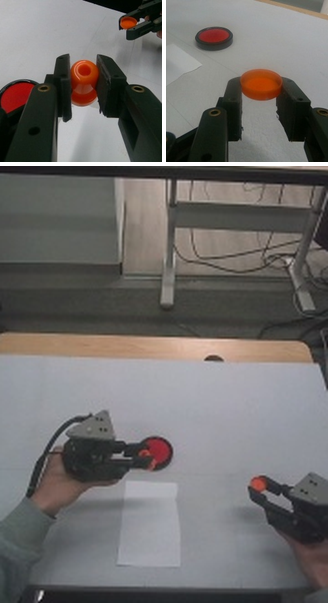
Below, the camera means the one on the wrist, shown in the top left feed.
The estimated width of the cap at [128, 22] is 2.7 centimetres.
